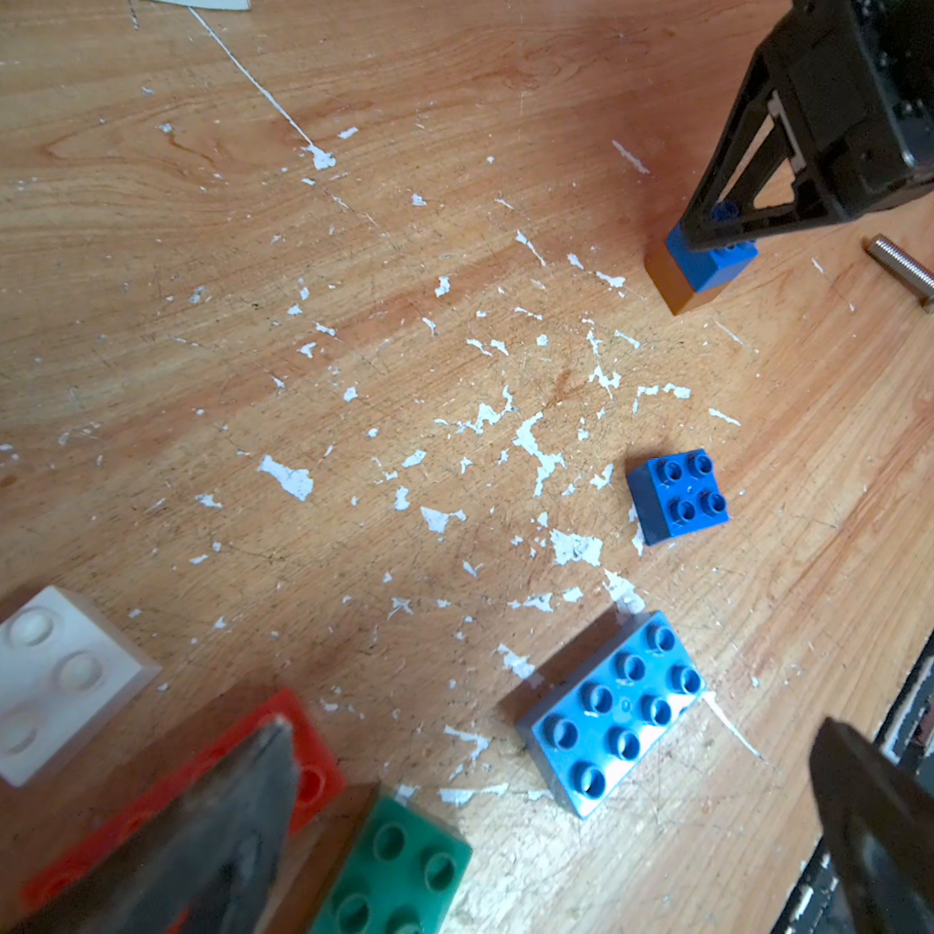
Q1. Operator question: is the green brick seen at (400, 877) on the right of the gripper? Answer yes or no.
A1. No

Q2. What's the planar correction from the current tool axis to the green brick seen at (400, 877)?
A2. Left 4.0 cm / down 7.5 cm

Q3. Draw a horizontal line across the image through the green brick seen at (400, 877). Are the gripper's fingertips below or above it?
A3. Above

